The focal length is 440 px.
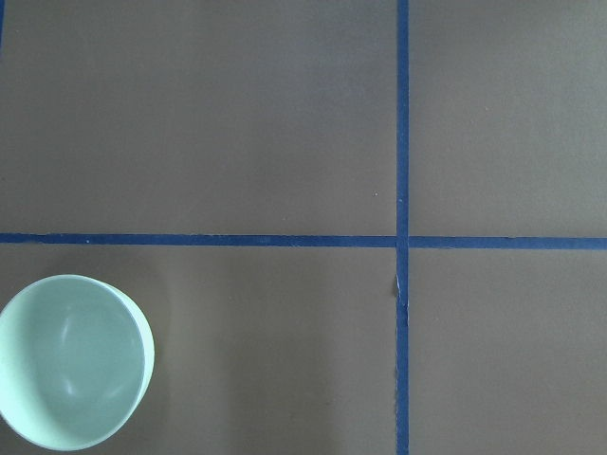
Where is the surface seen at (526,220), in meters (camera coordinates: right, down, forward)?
(0.188, -0.005, 0.371)

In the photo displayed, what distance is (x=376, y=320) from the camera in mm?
377

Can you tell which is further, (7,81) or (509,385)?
(7,81)

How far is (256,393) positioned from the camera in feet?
1.255

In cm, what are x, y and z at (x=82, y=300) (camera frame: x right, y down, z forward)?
(-19.6, 6.5, 38.6)

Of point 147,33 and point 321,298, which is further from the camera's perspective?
point 147,33

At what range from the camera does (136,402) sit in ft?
1.129

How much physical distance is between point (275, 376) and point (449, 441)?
154 millimetres

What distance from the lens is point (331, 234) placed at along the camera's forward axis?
38.7 centimetres

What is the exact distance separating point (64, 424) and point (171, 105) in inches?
11.57

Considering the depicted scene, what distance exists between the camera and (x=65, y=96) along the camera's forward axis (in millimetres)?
423

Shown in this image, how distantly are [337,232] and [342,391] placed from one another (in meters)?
0.137

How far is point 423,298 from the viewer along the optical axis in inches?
14.74

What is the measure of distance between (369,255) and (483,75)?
0.187 metres

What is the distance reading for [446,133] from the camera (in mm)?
384

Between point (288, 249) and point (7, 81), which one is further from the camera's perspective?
point (7, 81)

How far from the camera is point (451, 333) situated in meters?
0.370

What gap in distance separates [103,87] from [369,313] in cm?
32.7

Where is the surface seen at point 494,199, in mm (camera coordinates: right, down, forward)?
(162, -23, 375)

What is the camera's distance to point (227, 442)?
0.382 meters

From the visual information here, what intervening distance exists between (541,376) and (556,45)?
0.283m
